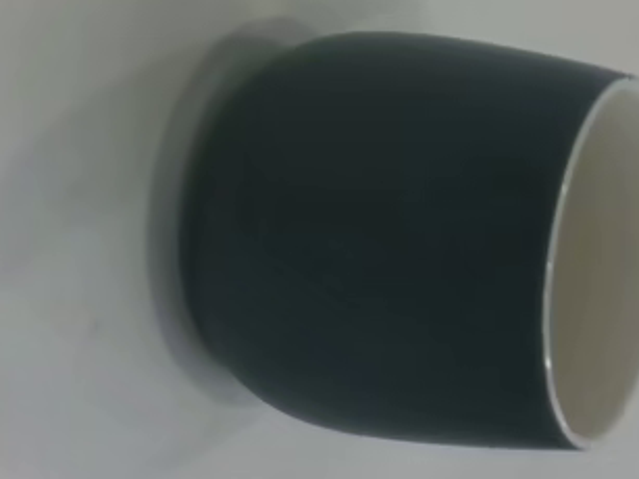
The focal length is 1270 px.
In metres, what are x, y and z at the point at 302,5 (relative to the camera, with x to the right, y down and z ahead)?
(-0.004, -0.061, 0.328)

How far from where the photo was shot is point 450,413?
265mm

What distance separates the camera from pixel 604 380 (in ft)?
0.982

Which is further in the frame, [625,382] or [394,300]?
[625,382]

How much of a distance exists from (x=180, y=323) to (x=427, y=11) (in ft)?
0.461

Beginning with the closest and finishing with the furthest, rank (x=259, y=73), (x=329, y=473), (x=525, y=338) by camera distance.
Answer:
1. (x=525, y=338)
2. (x=259, y=73)
3. (x=329, y=473)

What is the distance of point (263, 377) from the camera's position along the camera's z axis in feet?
0.954

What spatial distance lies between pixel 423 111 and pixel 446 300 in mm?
40

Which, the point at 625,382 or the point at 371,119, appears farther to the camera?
the point at 625,382

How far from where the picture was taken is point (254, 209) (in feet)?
0.892

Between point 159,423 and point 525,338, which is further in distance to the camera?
point 159,423

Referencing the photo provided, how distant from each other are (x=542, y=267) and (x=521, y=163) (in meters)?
0.021

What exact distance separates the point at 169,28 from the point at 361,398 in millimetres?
92

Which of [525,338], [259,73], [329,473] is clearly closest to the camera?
[525,338]

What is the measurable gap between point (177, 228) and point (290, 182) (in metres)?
0.039

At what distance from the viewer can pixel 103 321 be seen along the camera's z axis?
27.9 cm

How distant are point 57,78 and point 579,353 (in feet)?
0.449

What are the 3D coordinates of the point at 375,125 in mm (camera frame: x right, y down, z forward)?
(12, -24, 264)

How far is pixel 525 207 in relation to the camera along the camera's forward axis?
0.243 m

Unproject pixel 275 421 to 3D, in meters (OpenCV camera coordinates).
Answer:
(-0.012, 0.049, 0.342)

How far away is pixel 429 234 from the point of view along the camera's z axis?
0.820ft

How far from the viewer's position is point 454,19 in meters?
0.403

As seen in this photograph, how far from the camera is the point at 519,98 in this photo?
10.12 inches
